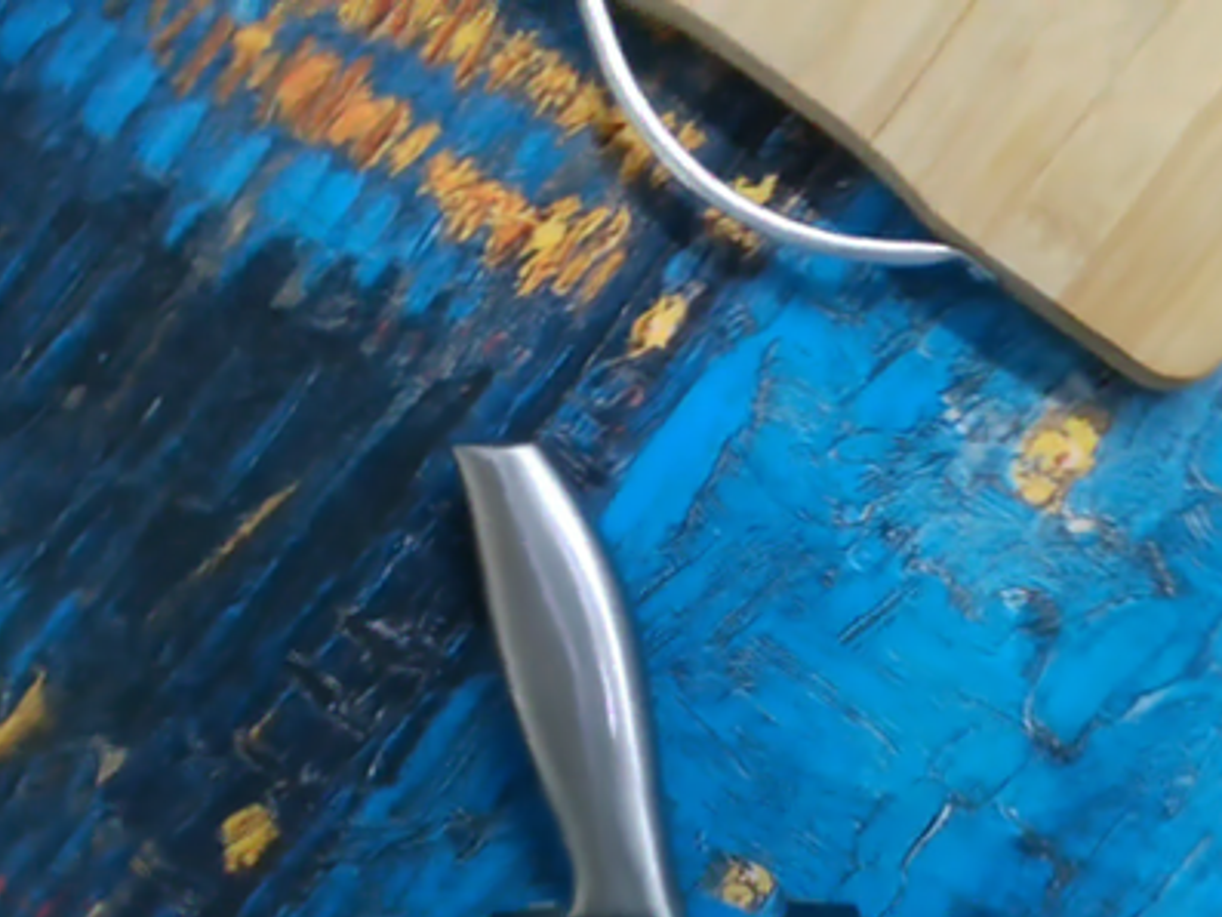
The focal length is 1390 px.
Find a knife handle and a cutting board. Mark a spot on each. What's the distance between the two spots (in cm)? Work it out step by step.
Knife handle: at (570, 650), depth ~ 31.5 cm
Cutting board: at (1137, 143), depth ~ 31.2 cm
Offset in the image plane ~ 17.1 cm
Depth offset = 31.5 - 31.2 = 0.3 cm
Distance = sqrt(offset in the image plane**2 + depth offset**2) = sqrt(17.1**2 + 0.3**2) = 17.1 cm
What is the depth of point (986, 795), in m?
0.32
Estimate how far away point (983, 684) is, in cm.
32.5
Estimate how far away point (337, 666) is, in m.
0.34
